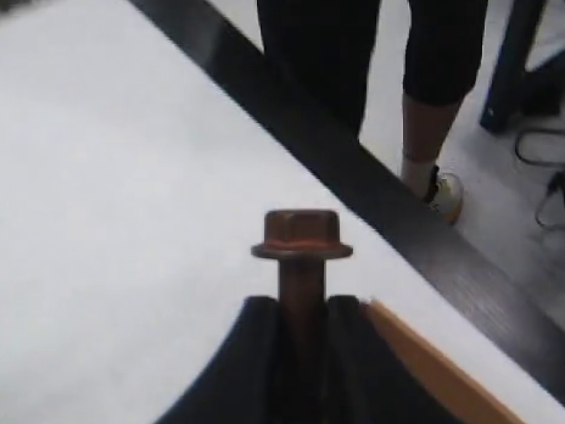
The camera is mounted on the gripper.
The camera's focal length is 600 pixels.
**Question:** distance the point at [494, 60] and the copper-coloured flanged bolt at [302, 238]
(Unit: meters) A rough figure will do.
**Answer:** Around 1.75 m.

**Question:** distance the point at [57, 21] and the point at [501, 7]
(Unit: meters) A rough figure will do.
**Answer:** Around 1.57 m.

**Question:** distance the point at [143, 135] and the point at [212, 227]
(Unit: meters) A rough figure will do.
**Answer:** Around 0.13 m.

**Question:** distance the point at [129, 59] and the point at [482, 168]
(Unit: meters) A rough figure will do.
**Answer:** Around 1.06 m.

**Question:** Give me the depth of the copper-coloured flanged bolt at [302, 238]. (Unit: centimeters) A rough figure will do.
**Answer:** It's about 12 cm away.

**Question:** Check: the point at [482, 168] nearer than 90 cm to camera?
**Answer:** No

